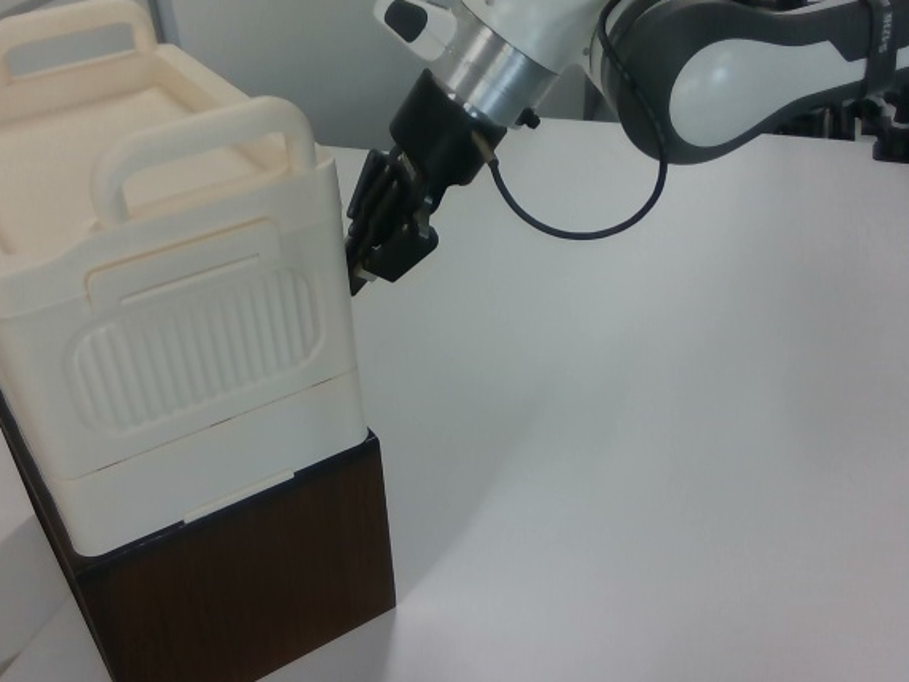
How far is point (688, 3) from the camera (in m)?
0.61
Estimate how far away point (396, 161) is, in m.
0.74
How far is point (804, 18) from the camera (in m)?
0.60
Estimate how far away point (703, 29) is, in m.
0.58
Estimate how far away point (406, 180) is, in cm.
72.2
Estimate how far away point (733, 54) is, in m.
0.58
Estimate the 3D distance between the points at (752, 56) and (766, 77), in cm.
1.7
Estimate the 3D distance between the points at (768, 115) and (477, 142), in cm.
19.4
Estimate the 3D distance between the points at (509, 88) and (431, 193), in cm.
9.3
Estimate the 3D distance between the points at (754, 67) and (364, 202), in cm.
30.0
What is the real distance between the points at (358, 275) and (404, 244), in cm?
6.7
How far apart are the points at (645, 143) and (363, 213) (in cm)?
23.3
